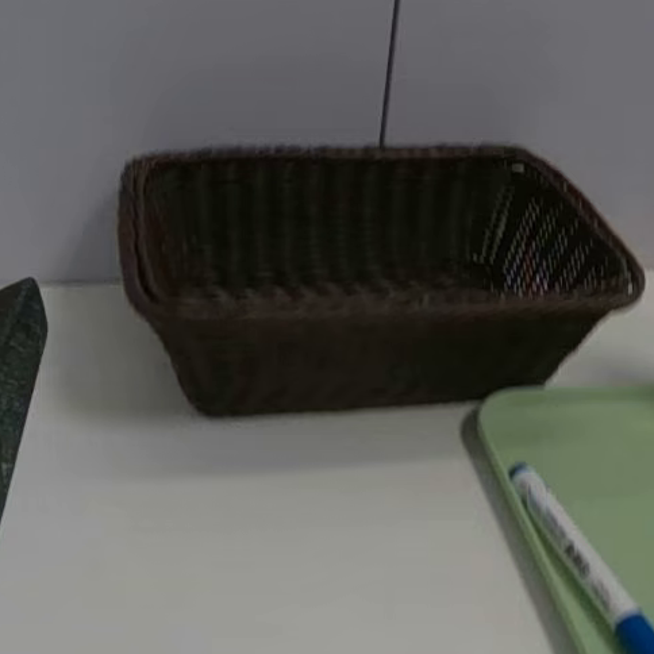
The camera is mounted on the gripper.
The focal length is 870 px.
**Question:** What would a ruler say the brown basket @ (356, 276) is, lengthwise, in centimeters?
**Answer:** 29.2

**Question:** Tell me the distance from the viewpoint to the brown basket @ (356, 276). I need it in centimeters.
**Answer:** 64.3

